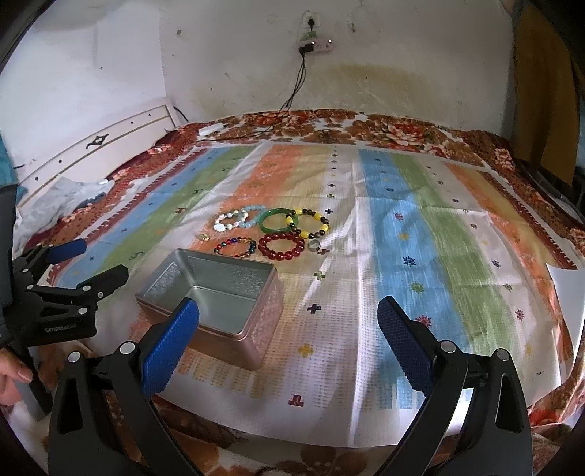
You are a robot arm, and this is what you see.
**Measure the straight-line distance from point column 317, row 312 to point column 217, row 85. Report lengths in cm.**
132.1 centimeters

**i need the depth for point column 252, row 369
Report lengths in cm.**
19.6 centimeters

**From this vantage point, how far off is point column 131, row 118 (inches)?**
34.1 inches

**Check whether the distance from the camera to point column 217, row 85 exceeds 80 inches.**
No

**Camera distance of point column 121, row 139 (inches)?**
32.8 inches

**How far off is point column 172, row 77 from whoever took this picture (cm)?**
100.9 centimeters

